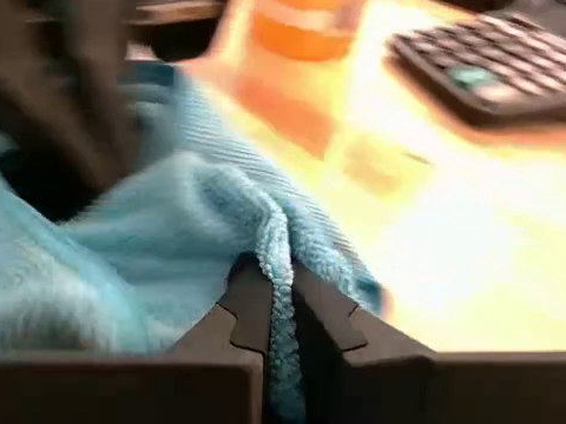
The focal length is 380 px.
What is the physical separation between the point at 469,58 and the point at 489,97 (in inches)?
1.46

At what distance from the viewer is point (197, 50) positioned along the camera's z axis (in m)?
0.208

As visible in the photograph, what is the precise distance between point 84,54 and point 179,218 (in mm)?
67

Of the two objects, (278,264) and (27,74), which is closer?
(278,264)

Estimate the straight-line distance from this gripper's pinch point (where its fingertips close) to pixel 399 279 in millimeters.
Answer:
44

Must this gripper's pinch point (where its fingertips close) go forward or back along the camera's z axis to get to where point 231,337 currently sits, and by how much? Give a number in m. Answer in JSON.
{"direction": "back", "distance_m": 0.048}

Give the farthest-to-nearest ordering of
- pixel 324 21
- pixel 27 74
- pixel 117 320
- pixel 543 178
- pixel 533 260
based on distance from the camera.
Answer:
pixel 324 21
pixel 543 178
pixel 533 260
pixel 27 74
pixel 117 320

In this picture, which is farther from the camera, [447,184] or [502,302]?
[447,184]

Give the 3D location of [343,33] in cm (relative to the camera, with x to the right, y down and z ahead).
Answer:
(3.7, -11.0, 24.0)

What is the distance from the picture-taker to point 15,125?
117 mm

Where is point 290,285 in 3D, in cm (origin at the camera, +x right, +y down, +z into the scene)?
(0.2, 1.7, 8.7)

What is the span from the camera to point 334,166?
0.167 metres

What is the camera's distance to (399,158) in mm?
180

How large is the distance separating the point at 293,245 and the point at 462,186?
10.7 cm

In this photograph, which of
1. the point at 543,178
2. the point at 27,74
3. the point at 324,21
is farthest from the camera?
the point at 324,21

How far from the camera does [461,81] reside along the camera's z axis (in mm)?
221

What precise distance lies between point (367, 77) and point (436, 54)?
1.82 inches

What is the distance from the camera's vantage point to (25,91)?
11.4 centimetres

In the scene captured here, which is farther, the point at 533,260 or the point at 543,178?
the point at 543,178

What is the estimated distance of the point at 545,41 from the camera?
25.4cm

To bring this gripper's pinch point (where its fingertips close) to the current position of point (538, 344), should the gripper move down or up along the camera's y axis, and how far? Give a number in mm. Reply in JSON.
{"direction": "down", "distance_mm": 23}

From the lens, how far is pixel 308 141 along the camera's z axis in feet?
0.577

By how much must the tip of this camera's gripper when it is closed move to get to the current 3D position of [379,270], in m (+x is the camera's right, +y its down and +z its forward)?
(0.032, 0.001, 0.023)

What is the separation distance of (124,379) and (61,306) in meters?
0.070

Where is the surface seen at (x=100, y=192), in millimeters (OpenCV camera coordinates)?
(-60, -6, 122)

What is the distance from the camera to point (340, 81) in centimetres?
22.3

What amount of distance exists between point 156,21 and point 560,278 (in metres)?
0.207
